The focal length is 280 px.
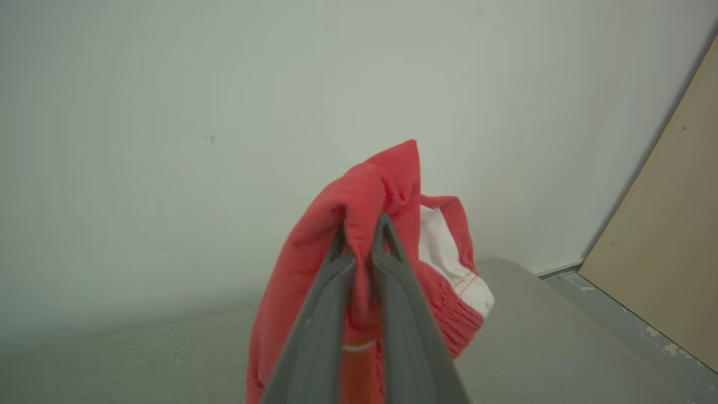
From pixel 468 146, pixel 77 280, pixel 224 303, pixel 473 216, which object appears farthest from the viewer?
pixel 473 216

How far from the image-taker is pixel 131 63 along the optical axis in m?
0.369

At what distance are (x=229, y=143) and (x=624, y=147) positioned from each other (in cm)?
129.9

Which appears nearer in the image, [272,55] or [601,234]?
[272,55]

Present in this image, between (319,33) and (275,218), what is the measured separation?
1.136 feet

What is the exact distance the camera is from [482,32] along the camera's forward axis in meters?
0.552

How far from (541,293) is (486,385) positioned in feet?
1.057

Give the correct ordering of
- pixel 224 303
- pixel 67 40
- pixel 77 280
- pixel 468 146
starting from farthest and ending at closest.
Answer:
pixel 468 146 > pixel 224 303 > pixel 77 280 > pixel 67 40

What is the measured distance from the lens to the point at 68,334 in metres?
0.473

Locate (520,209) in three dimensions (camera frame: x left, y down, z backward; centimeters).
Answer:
(-52.1, -1.5, -86.0)

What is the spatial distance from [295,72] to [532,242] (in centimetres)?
96.4

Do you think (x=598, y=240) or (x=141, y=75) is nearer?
(x=141, y=75)

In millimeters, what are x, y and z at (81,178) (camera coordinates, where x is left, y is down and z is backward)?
(426, -55, -396)

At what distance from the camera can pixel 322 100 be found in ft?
1.635

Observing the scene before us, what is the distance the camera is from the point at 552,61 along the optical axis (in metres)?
0.654

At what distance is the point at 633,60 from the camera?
76.7 cm

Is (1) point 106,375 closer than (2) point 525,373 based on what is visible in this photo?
Yes

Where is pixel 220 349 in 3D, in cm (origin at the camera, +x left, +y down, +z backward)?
(20.8, 20.4, -40.0)

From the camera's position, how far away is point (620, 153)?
0.953 metres

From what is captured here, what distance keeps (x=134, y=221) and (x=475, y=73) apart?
28.86 inches

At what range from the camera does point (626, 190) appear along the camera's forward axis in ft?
3.565

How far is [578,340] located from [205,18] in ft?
2.710

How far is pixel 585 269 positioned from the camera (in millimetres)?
1204
